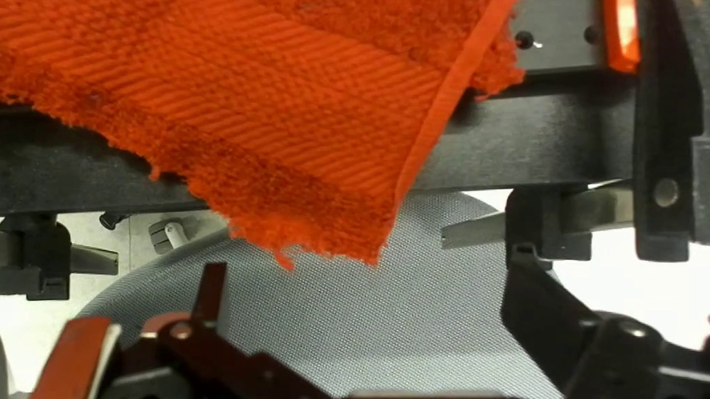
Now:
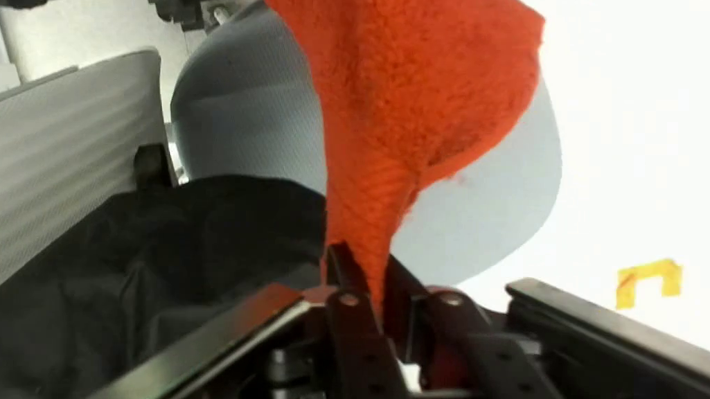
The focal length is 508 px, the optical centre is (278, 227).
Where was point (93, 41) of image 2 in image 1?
hidden
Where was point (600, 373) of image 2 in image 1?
on the gripper
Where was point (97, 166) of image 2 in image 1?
out of view
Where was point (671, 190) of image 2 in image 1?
out of view
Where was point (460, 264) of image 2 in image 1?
out of view
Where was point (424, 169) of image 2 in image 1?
moved
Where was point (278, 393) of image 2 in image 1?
moved
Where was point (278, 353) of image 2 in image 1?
on the gripper
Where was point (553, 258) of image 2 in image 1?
out of view
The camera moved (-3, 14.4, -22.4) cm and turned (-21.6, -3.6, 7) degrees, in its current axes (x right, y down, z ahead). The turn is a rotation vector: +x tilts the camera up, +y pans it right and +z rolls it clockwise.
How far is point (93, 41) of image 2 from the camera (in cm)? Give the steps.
Match in image 1: hidden, so can't triangulate
Depth ≈ 114.1 cm
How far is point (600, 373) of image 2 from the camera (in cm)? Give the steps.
Match in image 1: it moves with the camera, so can't triangulate
Depth ≈ 11.0 cm
